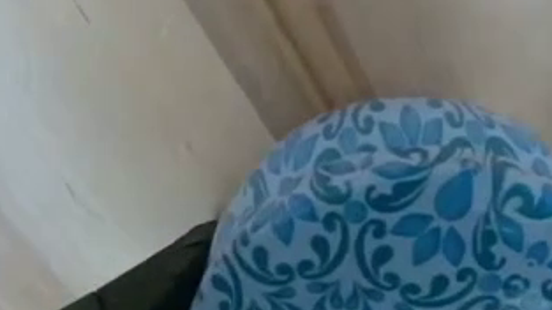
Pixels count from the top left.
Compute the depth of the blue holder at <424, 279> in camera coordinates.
Approximately 7 cm.
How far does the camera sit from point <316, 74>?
Approximately 10 cm.
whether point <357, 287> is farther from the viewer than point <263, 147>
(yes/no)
No.
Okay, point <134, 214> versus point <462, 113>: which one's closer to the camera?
Point <462, 113>.
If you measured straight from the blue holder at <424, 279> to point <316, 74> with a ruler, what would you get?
Approximately 4 cm.
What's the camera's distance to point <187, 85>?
Approximately 10 cm.
